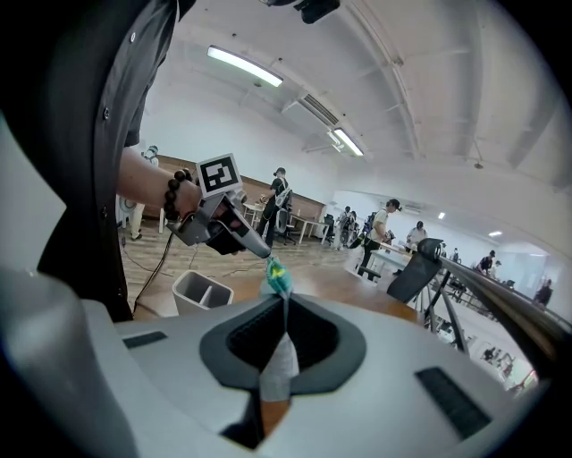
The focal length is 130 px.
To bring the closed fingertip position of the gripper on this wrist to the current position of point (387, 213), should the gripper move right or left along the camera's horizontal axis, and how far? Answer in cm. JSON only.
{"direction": "right", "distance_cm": 165.3}

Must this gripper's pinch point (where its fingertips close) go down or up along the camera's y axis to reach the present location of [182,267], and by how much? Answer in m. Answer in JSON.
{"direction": "down", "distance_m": 0.469}

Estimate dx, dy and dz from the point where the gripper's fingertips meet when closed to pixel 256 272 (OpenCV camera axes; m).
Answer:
(-0.413, 0.626, 1.744)

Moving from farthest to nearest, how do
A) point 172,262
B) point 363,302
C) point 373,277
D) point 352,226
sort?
point 352,226, point 172,262, point 373,277, point 363,302

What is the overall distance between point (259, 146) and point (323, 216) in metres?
3.19

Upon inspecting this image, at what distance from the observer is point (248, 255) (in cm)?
229.3

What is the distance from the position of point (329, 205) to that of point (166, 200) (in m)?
4.97

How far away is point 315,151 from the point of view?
12.600 ft

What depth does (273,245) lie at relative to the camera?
122.97 inches

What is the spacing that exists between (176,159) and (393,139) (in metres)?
5.07

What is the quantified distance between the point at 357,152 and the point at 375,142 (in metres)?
0.75

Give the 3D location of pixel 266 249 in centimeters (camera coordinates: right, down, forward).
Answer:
(-3.3, 4.1, 22.8)

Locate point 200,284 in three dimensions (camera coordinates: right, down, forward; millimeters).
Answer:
(-216, 149, 290)

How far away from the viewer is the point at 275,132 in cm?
309.7

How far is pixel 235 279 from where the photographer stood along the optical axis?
0.46 metres

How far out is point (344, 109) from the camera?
7.174ft

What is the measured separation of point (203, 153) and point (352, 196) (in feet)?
16.16

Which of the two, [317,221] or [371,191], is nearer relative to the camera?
[371,191]

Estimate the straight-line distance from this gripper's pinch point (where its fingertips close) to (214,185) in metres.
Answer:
0.17

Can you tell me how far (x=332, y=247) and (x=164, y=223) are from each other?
478.8cm

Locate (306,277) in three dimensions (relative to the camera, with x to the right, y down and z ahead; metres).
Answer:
(0.093, 0.245, 0.598)

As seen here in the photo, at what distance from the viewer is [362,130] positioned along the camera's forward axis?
8.595 feet

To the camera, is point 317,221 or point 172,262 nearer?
point 172,262

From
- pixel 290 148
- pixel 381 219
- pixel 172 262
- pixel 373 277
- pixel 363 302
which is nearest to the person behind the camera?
pixel 363 302

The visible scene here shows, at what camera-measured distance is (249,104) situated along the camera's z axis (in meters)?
2.43

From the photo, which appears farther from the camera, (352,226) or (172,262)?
(352,226)

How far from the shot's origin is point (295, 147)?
3494mm
